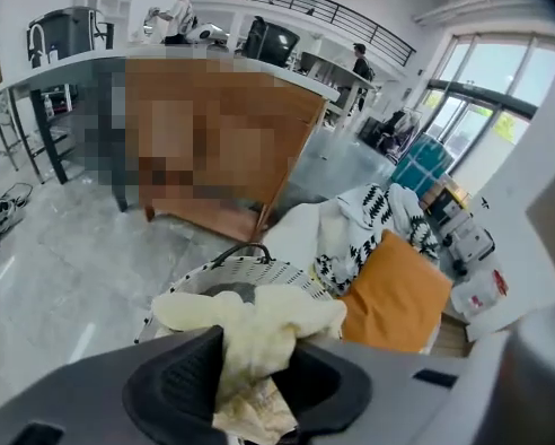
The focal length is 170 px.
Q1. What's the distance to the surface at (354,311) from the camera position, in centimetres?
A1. About 54.9 centimetres from the camera.

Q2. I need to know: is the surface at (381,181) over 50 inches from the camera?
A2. Yes

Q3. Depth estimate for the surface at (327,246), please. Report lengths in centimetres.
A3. Maybe 75.6 centimetres.

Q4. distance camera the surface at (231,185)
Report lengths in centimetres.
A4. The depth is 59.1 centimetres.

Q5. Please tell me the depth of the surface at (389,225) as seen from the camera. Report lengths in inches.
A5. About 28.6 inches.

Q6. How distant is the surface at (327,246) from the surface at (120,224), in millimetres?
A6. Around 1110 millimetres.

